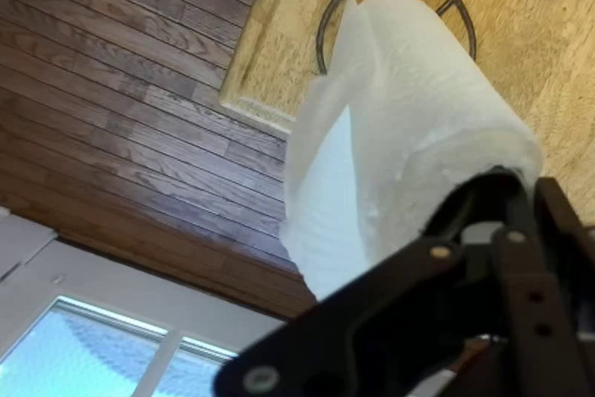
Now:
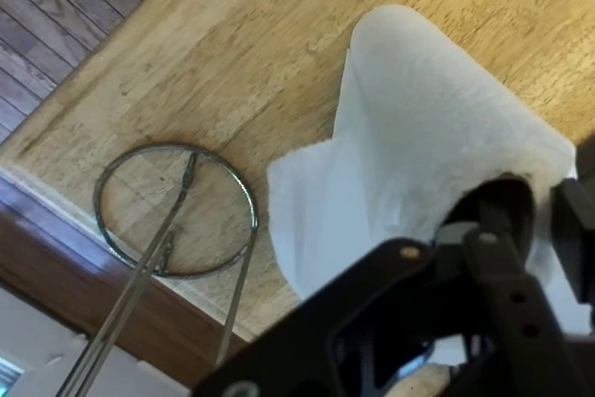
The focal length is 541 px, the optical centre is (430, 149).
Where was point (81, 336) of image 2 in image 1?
hidden
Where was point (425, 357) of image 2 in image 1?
on the gripper
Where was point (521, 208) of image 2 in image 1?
moved
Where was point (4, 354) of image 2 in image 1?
hidden
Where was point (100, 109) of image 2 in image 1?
[293, 14]
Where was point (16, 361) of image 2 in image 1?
hidden
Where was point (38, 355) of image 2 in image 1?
hidden
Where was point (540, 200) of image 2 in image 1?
moved
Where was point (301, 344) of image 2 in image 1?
on the gripper
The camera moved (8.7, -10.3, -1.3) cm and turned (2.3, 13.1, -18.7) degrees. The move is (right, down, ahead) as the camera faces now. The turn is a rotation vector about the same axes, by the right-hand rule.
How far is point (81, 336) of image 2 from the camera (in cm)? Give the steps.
Match in image 1: hidden, so can't triangulate
Estimated depth: about 151.3 cm
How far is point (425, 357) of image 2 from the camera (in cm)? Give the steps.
Match in image 1: it moves with the camera, so can't triangulate
Estimated depth: about 12.3 cm
